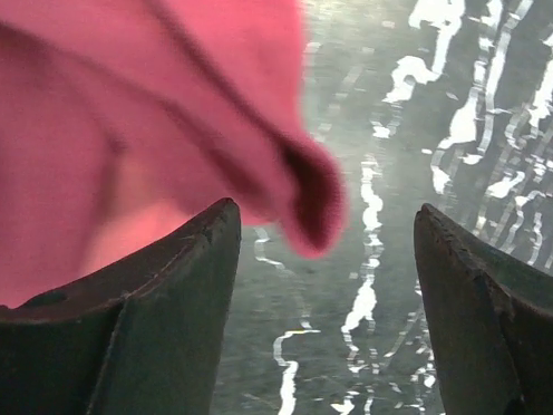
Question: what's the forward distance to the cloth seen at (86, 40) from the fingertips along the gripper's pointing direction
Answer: Roughly 0.014 m.

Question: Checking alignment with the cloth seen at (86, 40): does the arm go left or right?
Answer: Left, that's it.

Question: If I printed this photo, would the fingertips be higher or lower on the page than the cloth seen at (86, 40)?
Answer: The fingertips are lower in the photo.

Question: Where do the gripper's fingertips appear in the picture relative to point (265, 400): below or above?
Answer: The gripper's fingertips appear above point (265, 400) in the picture.

